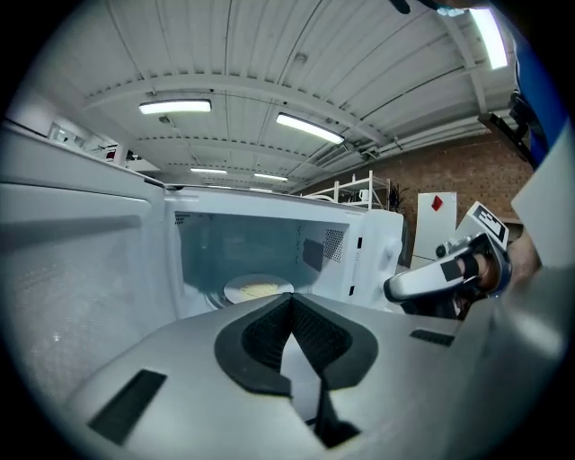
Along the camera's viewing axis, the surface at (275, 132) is 247 centimetres out.
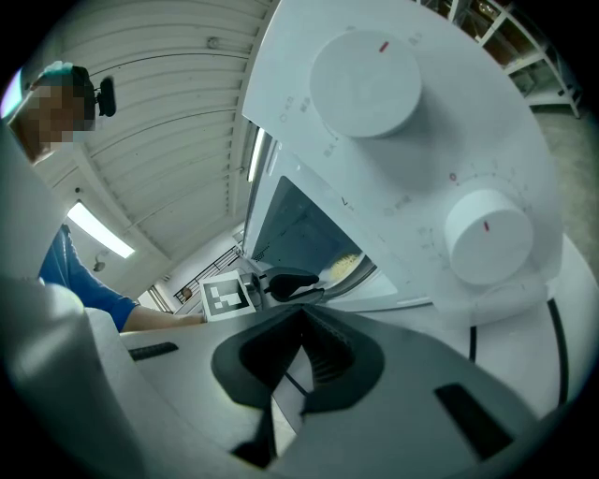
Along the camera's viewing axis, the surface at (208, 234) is 301 centimetres out.
